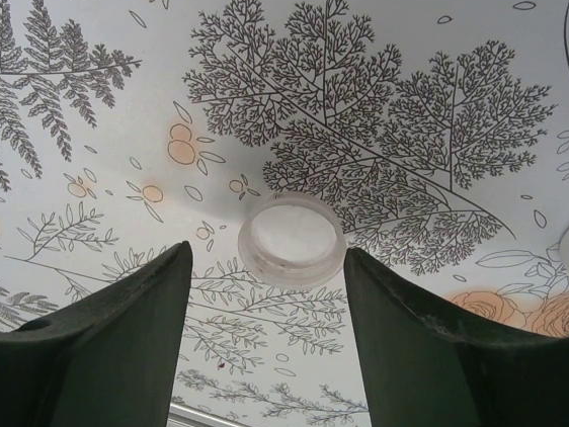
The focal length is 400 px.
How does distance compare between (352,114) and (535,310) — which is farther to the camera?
(535,310)

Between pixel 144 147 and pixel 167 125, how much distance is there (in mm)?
14

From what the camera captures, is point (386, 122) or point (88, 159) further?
point (88, 159)

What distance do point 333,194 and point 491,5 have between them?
0.254 ft

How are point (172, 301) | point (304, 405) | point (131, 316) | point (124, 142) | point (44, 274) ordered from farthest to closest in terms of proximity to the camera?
point (304, 405), point (44, 274), point (124, 142), point (172, 301), point (131, 316)

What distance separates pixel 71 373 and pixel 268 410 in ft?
0.639

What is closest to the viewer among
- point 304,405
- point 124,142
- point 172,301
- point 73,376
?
point 73,376

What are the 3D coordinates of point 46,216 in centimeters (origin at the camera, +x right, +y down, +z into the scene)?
(-10.7, 0.1, 17.5)

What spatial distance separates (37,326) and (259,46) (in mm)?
100

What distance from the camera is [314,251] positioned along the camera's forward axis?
0.168 m

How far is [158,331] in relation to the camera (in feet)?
0.344

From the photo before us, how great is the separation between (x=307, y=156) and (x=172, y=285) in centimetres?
6.5

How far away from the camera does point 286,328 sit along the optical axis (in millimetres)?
194

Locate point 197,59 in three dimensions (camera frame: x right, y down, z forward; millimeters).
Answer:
(-29, -52, 131)

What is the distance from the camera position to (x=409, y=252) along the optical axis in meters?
0.163

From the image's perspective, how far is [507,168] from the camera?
5.49 inches

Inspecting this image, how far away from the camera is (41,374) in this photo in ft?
0.174

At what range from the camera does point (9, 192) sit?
170 millimetres

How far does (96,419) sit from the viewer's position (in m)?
0.072

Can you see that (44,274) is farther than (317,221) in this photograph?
Yes

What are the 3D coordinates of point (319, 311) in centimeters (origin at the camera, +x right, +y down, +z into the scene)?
(1.6, 4.5, 18.6)

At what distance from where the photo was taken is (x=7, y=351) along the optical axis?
4.6cm

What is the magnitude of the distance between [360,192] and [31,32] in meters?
0.130
